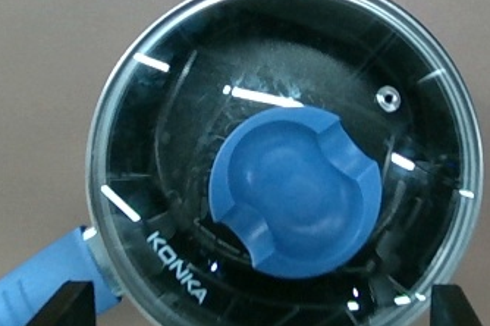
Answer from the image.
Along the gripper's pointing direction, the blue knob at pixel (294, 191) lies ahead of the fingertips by 0.041 m.
